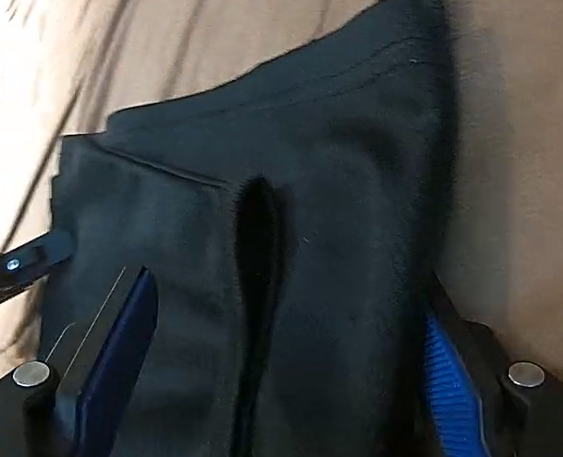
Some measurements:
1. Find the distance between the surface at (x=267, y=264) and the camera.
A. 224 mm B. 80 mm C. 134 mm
C.
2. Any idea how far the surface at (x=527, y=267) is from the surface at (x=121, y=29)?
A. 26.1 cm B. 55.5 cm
A.
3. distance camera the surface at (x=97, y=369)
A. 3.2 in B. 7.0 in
A.
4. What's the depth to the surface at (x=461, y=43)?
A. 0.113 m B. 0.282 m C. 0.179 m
A.
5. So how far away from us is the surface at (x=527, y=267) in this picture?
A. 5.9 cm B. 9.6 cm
B.
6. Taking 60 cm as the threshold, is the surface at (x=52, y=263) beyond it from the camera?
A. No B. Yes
A.
